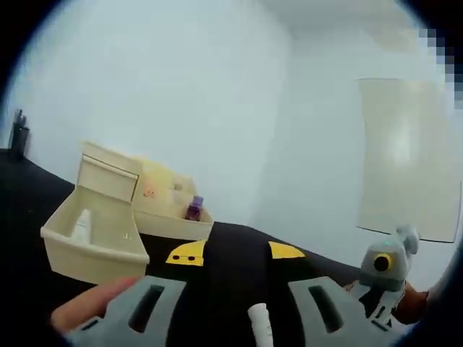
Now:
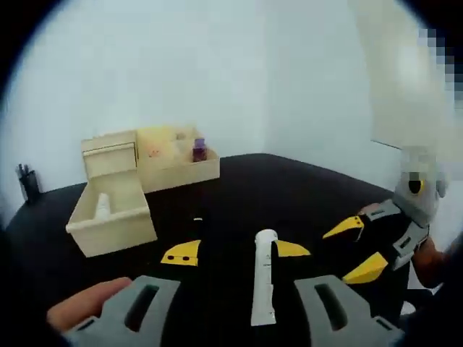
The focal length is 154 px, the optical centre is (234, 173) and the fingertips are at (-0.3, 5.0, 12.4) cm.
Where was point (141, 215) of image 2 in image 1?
[127, 261]
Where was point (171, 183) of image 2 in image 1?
[158, 232]
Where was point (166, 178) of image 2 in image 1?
[156, 225]
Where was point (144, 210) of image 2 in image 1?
[135, 258]
